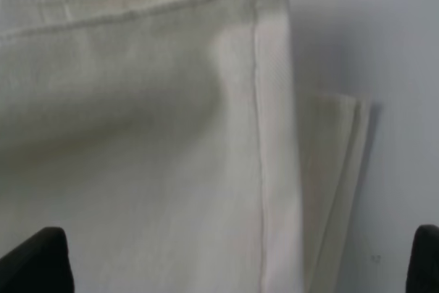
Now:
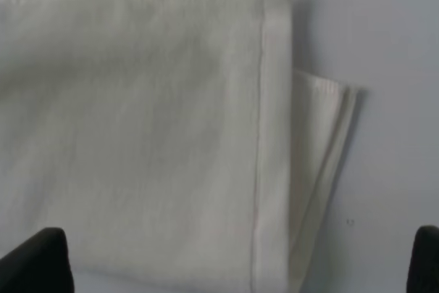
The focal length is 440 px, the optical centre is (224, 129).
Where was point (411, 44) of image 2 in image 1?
[427, 50]
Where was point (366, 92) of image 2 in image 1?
[379, 107]
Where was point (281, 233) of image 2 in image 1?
[295, 280]
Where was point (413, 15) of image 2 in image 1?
[425, 19]
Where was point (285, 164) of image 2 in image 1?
[293, 196]
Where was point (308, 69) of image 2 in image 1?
[312, 86]
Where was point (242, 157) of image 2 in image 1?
[242, 191]
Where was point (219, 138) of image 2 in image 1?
[214, 170]
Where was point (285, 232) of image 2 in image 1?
[300, 279]
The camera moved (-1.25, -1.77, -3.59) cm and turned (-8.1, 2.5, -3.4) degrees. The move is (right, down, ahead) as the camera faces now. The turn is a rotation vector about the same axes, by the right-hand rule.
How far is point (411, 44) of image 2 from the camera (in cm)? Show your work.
In image 1: (427, 50)
Lens distortion: small
Corrected for the turn = (427, 50) rotated by (8.1, -2.5, 3.4) degrees = (417, -2)
Disparity in y = -2 - 44 = -46 px
Pixels from centre = -2 - 129 = -131 px
Depth = (focal length * move down - pixels from centre * move ahead) / disparity = (440 * (-1.77) - (-131) * (-3.59)) / (-46) = (-778.8 - 470.29) / (-46) = -1249.09 / (-46) = 27.2 cm
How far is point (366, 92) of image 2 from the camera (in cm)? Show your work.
In image 1: (379, 107)
Lens distortion: small
Corrected for the turn = (379, 107) rotated by (8.1, -2.5, 3.4) degrees = (363, 53)
Disparity in y = 53 - 92 = -39 px
Pixels from centre = 53 - 129 = -76 px
Depth = (focal length * move down - pixels from centre * move ahead) / disparity = (440 * (-1.77) - (-76) * (-3.59)) / (-39) = (-778.8 - 272.84) / (-39) = -1051.64 / (-39) = 27.0 cm
